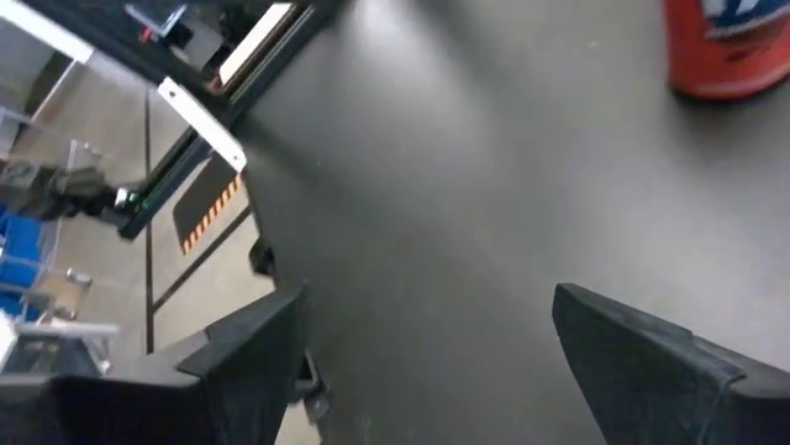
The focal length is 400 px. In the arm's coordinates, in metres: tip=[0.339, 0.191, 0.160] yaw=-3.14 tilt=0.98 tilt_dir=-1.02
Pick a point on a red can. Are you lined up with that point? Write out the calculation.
Red can: at (728, 35)
Going straight down, the gripper lands at: (590, 351)
Offset right in the picture ≈ 0.102 m
Offset up in the picture ≈ 0.145 m
Picture right, in the arm's axes = (cos(yaw), sin(yaw)) = (cos(-3.14), sin(-3.14)) = (-1.000, -0.002)
Picture up, in the arm's axes = (-sin(yaw), cos(yaw)) = (0.002, -1.000)
Move = offset right × picture right + offset up × picture up = 0.102 × (-1.000, -0.002) + 0.145 × (0.002, -1.000) = (-0.102, -0.145) m
Target = tip + move = (0.339, 0.191) + (-0.102, -0.145) = (0.237, 0.046) m
Distance to move = √((-0.102)² + (-0.145)²) = 0.177 m
Lined up (within 0.02 m)? 0.177 ≥ 0.02, so no
